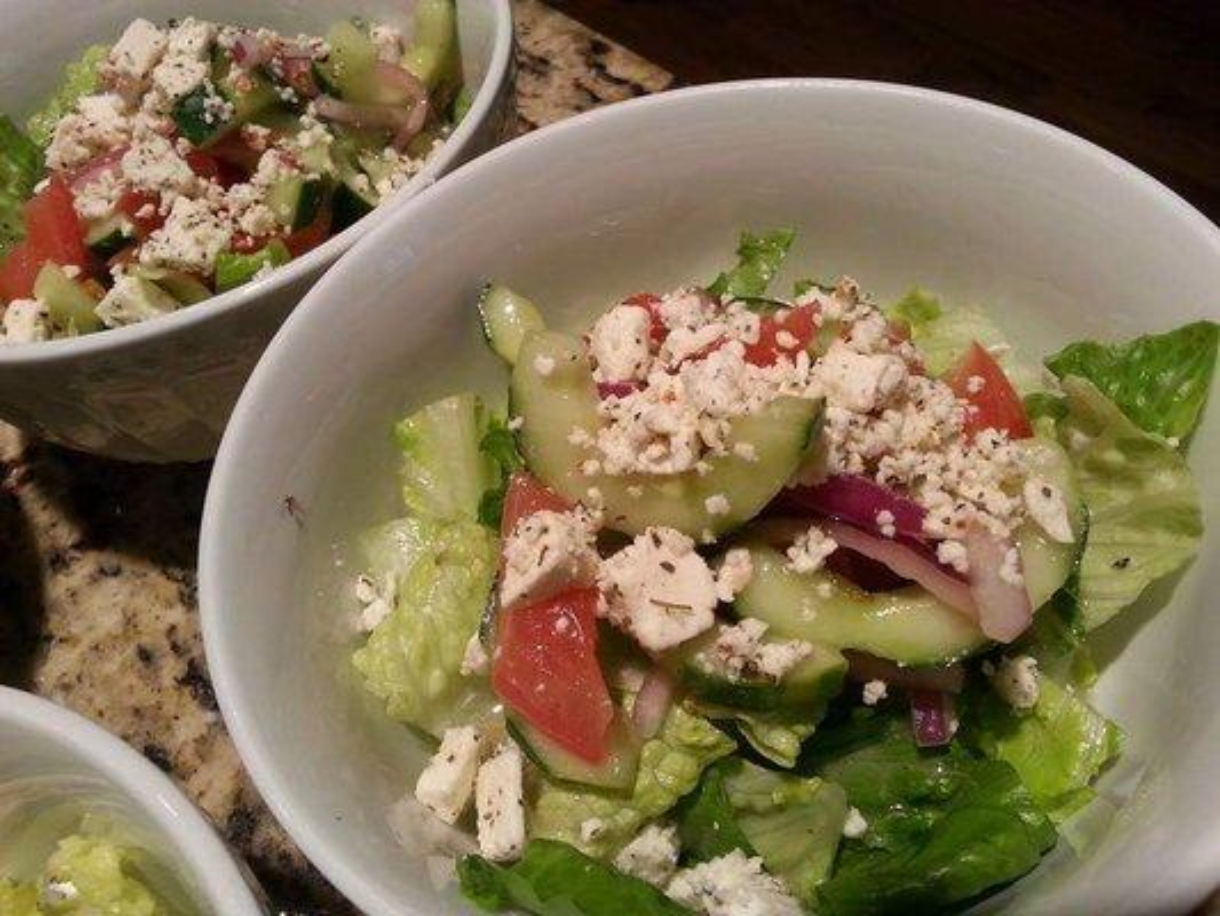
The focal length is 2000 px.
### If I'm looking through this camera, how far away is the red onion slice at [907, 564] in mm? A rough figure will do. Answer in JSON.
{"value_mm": 326}

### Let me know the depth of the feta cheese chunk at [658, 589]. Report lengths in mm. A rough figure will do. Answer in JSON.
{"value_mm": 318}

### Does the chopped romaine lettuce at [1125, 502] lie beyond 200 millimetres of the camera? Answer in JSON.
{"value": true}

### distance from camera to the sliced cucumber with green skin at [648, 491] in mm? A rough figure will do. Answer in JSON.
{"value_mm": 329}

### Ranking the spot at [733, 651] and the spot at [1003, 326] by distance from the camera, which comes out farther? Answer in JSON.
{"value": "spot at [1003, 326]"}

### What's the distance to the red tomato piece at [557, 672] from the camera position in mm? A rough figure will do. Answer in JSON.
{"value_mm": 321}

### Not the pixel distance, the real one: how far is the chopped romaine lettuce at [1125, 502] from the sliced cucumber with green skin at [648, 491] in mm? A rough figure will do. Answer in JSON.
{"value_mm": 83}

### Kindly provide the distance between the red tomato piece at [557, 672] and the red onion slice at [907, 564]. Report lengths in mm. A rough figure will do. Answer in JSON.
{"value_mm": 60}

